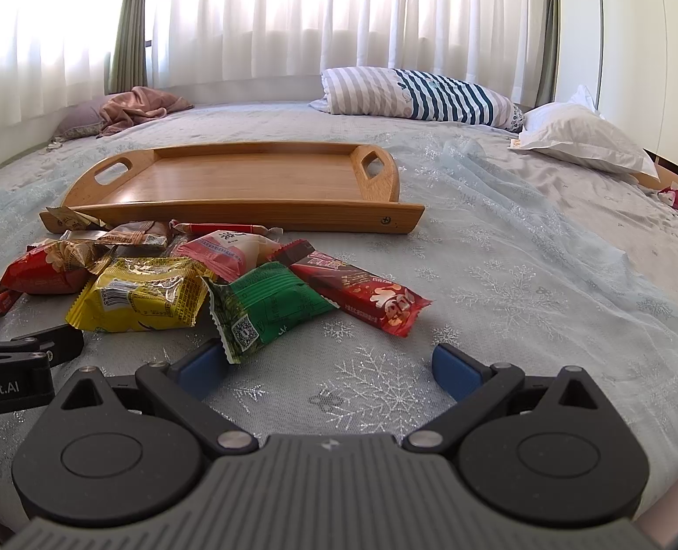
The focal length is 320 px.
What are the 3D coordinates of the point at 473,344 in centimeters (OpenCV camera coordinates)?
(7.1, 3.7, 16.0)

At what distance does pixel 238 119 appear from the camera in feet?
3.042

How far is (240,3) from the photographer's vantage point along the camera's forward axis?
119.0 centimetres

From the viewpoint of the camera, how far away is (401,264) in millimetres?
227

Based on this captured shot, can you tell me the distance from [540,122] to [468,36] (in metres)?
0.713

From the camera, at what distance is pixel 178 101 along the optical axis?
1.306 m

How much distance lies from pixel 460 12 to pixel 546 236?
5.640 feet

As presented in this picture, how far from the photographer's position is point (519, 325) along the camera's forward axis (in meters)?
0.170

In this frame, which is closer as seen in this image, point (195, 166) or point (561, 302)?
point (561, 302)

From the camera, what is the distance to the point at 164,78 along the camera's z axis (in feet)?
4.474

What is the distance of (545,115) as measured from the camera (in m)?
0.971

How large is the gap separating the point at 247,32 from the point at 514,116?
4.473 feet

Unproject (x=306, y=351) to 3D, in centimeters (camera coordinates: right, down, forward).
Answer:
(-1.6, 3.6, 15.3)

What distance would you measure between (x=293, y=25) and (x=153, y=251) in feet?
5.443

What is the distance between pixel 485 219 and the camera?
0.975 ft

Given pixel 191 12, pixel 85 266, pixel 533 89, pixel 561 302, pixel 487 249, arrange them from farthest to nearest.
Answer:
pixel 533 89 → pixel 191 12 → pixel 487 249 → pixel 561 302 → pixel 85 266

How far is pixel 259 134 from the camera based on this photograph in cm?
62.2

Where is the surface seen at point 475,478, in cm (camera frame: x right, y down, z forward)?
(2.3, 3.5, 4.4)

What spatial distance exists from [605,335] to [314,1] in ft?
5.874

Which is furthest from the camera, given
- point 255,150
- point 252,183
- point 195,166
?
point 255,150

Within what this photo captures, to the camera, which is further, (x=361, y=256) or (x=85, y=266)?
(x=361, y=256)

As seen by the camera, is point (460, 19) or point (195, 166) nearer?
point (195, 166)

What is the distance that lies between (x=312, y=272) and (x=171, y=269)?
0.261ft
